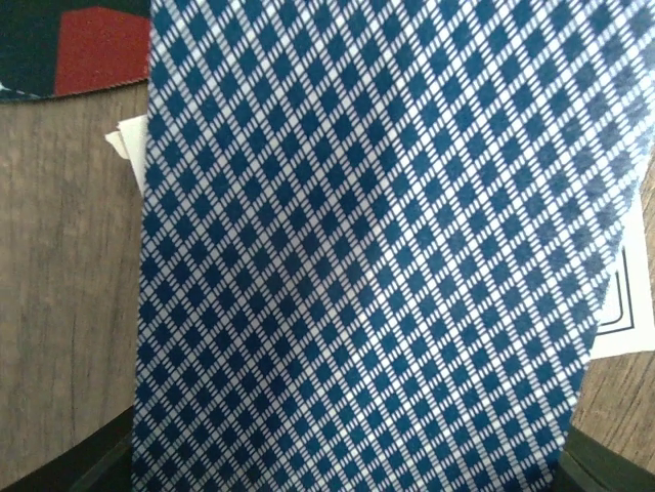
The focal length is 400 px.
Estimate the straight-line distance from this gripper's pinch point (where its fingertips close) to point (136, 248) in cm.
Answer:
6.1

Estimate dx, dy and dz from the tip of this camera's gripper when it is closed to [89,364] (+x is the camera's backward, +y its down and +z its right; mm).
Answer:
(-13, -4, -66)

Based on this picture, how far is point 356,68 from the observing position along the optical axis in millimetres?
46

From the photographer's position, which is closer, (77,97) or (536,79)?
(536,79)

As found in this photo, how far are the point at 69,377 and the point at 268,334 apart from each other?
8.8 centimetres

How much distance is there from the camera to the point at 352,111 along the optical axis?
0.155 feet

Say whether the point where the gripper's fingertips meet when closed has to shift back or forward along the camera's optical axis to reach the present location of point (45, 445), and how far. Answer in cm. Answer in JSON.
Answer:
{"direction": "forward", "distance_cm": 2.0}

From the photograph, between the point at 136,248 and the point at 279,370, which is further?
the point at 136,248

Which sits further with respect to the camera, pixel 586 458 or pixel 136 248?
pixel 136 248

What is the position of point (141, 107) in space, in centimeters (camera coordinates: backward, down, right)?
(-9.2, -3.3, -4.4)

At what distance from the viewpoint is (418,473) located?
5.6 cm

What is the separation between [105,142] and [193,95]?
0.196ft

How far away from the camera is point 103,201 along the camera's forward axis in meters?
0.098

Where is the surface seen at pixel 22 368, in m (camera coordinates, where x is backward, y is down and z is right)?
(-0.110, 0.033, -0.086)

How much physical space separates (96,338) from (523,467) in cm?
10.3

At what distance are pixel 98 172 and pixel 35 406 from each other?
71mm

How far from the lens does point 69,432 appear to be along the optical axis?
0.113 m

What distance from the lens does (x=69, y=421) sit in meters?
0.112

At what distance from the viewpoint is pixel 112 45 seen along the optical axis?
0.088 metres

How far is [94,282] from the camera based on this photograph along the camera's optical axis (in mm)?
103

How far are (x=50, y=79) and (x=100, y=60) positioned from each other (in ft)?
0.044

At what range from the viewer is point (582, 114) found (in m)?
0.046

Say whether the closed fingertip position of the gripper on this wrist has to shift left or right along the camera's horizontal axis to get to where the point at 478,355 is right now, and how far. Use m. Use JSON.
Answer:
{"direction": "right", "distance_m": 0.019}

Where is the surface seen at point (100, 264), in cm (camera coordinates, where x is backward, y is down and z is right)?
(-10.1, 0.4, -5.9)
